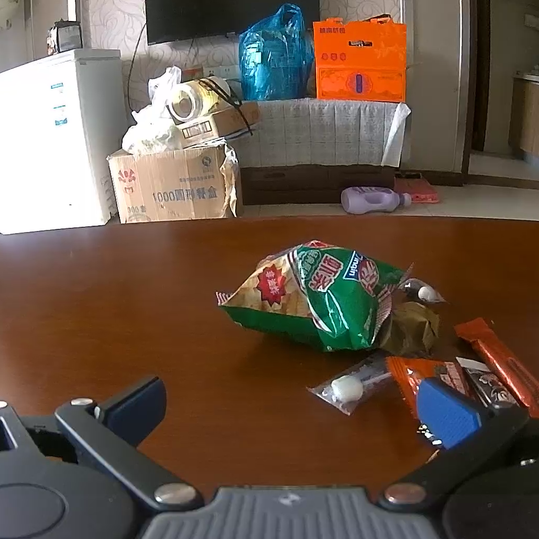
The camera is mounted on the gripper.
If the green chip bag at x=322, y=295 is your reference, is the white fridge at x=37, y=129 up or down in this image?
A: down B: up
B: up

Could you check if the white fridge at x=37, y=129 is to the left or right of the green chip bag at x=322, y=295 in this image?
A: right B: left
B: left

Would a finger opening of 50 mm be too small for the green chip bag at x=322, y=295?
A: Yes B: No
A: Yes

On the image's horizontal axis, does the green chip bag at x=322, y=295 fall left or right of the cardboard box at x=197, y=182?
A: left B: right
B: right

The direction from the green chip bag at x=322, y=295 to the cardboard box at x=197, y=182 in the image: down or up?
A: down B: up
B: up

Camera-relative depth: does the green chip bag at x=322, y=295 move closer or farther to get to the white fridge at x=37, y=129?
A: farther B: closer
A: farther

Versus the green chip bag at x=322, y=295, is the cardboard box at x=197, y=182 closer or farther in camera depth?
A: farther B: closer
A: farther

